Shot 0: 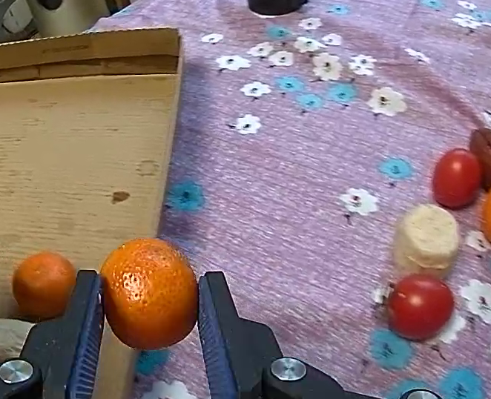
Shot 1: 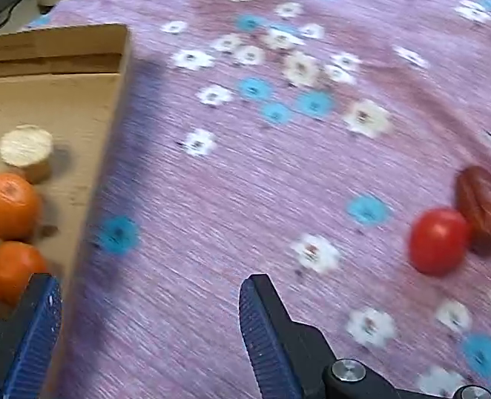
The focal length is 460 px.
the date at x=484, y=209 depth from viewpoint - 19.5 centimeters
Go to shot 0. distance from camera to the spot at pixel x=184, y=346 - 20.6 centimeters
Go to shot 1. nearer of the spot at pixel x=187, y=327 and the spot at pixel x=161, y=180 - the spot at pixel x=187, y=327
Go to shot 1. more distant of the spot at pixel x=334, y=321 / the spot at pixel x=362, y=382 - the spot at pixel x=334, y=321
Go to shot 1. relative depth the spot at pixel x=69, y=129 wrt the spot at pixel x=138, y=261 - 5.2 centimeters
